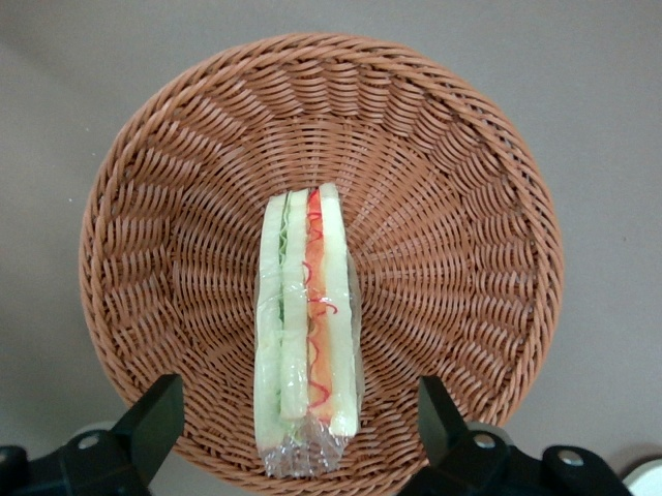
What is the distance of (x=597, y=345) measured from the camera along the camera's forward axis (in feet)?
0.994

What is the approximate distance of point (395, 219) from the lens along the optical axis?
273mm

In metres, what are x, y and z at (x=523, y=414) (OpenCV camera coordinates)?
(0.150, 0.127, 0.314)

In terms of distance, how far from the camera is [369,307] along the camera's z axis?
28.5 cm

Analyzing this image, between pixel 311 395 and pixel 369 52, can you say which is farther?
pixel 369 52

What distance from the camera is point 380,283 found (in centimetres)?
28.2

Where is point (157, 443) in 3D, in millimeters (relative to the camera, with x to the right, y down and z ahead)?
(-56, 60, 126)

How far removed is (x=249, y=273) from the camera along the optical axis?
11.21 inches

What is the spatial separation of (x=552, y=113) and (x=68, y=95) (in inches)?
13.25

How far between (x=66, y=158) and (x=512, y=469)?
32.6 centimetres

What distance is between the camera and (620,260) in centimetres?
29.2

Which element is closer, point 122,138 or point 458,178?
point 122,138

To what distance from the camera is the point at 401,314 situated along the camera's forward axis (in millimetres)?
283

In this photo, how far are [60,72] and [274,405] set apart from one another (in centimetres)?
27.0

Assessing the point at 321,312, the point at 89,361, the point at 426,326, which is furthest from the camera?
the point at 89,361

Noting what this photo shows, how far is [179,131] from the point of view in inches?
9.53

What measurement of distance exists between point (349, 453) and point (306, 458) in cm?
11.6
